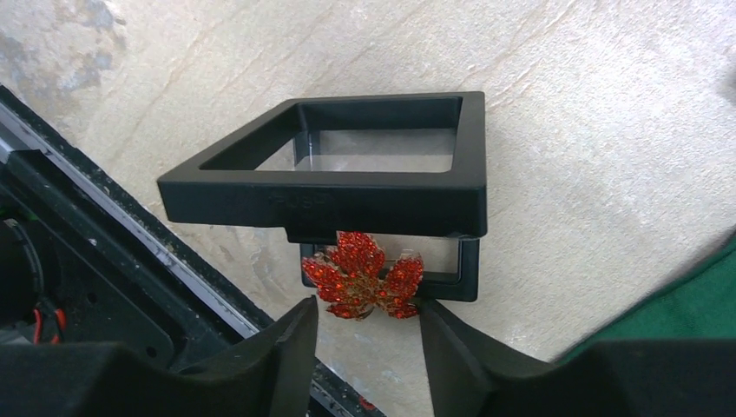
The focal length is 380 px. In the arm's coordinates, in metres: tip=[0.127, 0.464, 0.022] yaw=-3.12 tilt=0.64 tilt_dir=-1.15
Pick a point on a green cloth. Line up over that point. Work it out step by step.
Green cloth: at (688, 310)
Where the gripper would land: (368, 306)
Gap right in the picture: about 0.110 m
Gap up in the picture: about 0.007 m
Picture right, in the arm's axes = (cos(yaw), sin(yaw)) = (cos(-3.12), sin(-3.12)) = (-1.000, -0.022)
Picture up, in the arm's axes = (-sin(yaw), cos(yaw)) = (0.022, -1.000)
Move = gap right * picture right + gap up * picture up = 0.110 * (-1.000, -0.022) + 0.007 * (0.022, -1.000) = (-0.110, -0.009) m
New position = tip + move = (0.127, 0.464) + (-0.110, -0.009) = (0.017, 0.455) m
Distance to move = sqrt((-0.110)^2 + (-0.009)^2) = 0.110 m
Lined up to begin with (within 0.02 m)? 0.110 >= 0.02, so no
